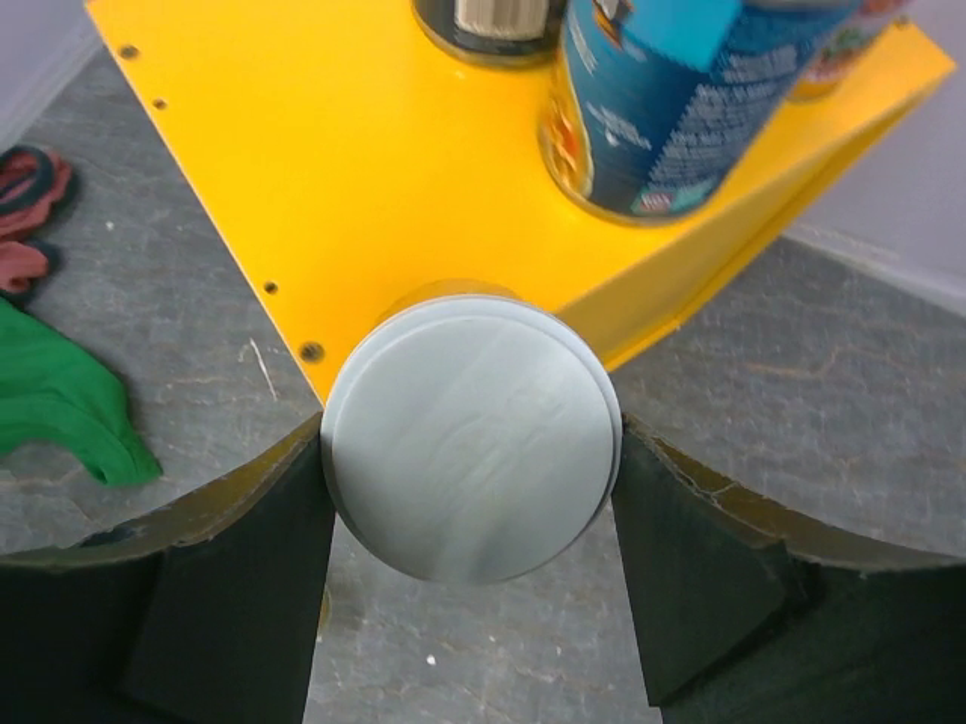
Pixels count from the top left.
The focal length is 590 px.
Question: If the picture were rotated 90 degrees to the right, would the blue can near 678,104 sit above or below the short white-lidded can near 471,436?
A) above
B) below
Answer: B)

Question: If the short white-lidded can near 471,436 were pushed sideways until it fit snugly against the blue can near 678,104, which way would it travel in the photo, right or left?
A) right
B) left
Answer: A)

